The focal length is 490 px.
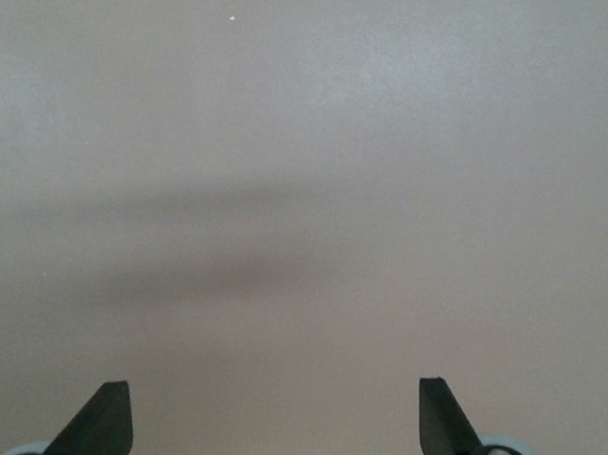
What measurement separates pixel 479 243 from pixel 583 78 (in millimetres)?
225

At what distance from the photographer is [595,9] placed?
0.538 metres

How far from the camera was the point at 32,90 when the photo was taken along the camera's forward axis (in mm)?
579

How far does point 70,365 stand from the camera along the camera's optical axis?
0.656m

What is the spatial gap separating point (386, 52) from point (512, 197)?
23.2 cm

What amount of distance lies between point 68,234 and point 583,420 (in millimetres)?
711

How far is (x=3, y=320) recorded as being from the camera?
0.645 meters

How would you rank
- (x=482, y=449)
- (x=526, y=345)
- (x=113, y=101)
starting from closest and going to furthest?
(x=482, y=449), (x=113, y=101), (x=526, y=345)

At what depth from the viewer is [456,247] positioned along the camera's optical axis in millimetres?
603

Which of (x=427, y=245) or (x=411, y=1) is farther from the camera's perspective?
(x=427, y=245)

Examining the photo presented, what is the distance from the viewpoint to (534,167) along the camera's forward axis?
579mm

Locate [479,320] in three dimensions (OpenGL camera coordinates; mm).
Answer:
(223, -118, -623)

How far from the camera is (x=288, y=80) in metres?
0.567

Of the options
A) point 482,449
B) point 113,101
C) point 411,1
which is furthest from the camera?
point 113,101

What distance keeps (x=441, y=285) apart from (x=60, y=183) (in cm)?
49.1

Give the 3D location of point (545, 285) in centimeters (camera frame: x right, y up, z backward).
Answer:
(30.3, -7.2, -61.0)

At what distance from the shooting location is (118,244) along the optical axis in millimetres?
618

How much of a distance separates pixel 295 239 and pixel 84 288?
0.280 metres

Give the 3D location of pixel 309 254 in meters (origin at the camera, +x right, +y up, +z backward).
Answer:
(0.006, -0.033, -0.611)

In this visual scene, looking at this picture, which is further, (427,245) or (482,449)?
(427,245)

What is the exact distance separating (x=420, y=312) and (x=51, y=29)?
563 millimetres

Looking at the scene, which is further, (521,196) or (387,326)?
(387,326)

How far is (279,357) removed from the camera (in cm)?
64.3
